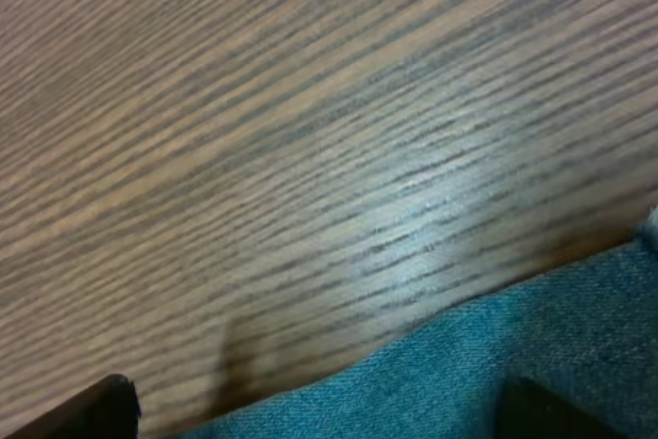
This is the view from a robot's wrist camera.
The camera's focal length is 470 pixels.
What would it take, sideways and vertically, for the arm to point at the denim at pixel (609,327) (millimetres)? right: 57 mm, then up: 16 mm
